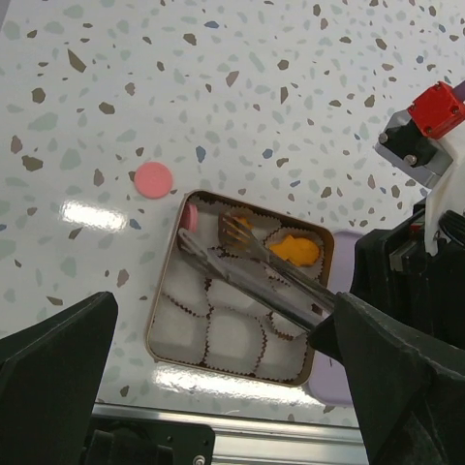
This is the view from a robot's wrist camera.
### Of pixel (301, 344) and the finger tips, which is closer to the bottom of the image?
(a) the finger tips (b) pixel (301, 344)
(b) pixel (301, 344)

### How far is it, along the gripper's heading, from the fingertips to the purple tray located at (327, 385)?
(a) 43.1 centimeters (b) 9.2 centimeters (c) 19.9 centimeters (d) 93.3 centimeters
(b) 9.2 centimeters

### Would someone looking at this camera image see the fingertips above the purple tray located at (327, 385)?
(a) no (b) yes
(b) yes

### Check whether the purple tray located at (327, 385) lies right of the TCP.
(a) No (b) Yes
(b) Yes

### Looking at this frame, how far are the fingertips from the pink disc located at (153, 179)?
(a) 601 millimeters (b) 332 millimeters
(b) 332 millimeters

